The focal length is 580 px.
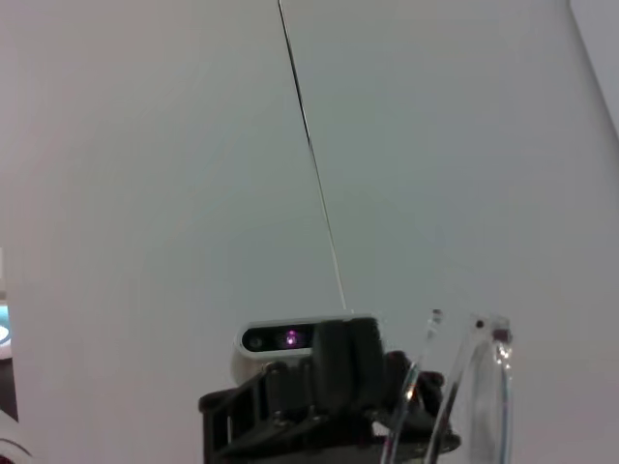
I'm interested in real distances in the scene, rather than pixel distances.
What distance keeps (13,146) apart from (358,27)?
16.83 inches

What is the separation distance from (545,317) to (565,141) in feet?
0.667

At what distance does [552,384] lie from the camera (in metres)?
0.652

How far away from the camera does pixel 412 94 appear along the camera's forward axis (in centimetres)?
68.6

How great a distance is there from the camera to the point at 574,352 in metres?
0.657

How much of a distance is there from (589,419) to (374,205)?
1.091 ft

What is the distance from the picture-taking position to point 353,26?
70.1 centimetres

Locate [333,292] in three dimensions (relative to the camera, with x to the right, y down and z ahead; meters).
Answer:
(0.019, 0.066, 0.652)

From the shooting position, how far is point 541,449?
64.3 cm

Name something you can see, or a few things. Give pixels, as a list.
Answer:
- glasses [480, 387]

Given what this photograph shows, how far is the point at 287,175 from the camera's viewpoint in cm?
67.2

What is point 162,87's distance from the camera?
27.26 inches

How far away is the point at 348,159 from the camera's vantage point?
0.674 meters

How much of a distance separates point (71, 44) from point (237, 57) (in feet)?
0.655

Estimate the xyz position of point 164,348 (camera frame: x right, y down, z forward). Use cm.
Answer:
(-16.6, 12.7, 64.6)
